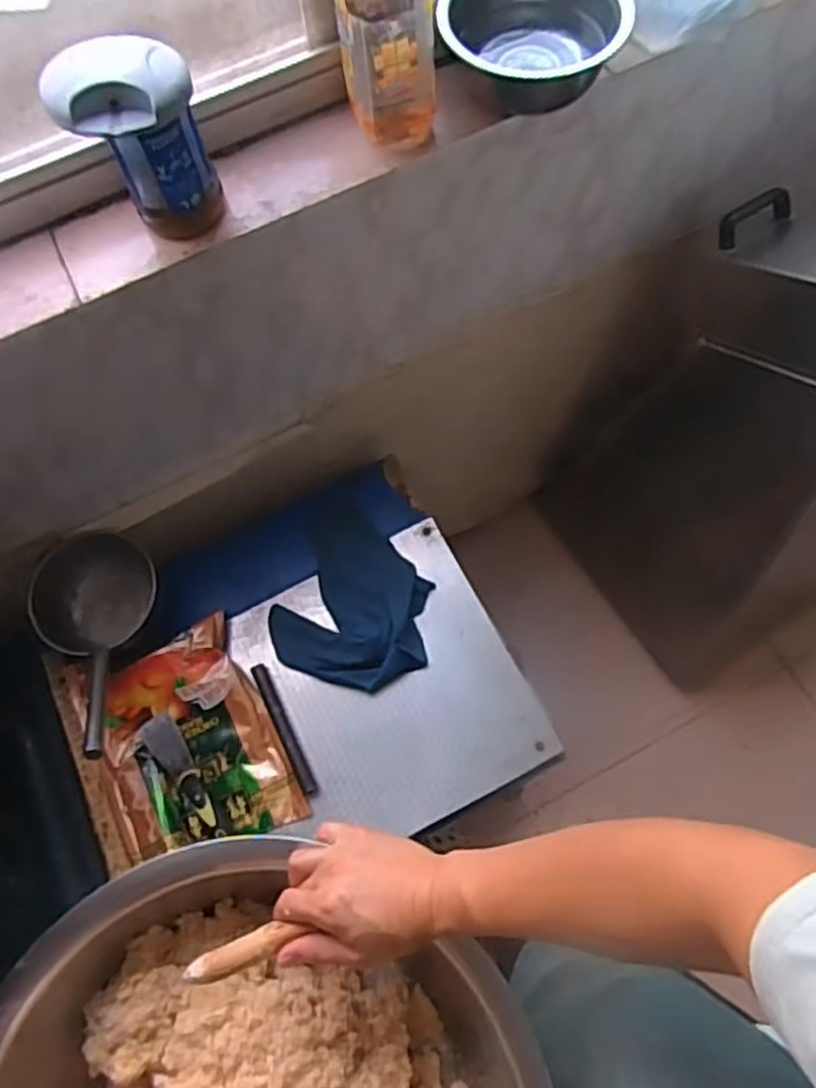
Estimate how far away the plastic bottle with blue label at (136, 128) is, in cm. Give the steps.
Opposite edges: (64, 49), (219, 222)
Physical size ≈ 21.4 cm
Size in pixels = sqrt((219 - 64)^2 + (222 - 49)^2) = 232 px
Focal length ≈ 730 px
Distance from the camera = focal length * physical size / size in pixels = 730 * 21.4 / 232 = 67.3 cm
